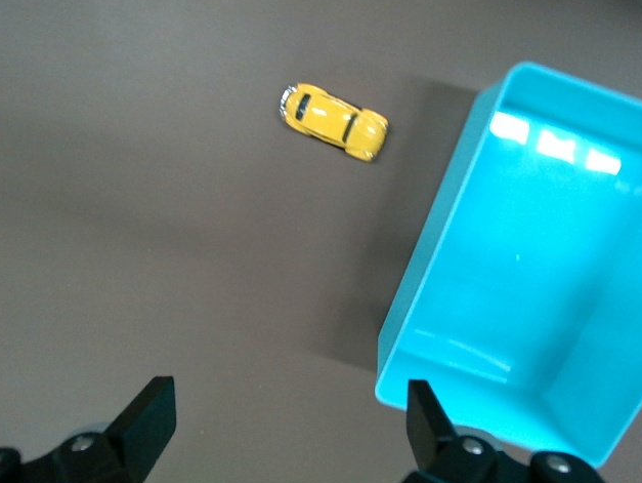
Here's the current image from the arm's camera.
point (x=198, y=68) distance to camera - 16.1 in
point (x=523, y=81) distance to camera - 12.4 in
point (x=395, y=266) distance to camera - 17.7 in
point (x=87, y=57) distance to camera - 16.2 in
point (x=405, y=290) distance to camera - 15.7 in
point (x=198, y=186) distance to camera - 17.3 in
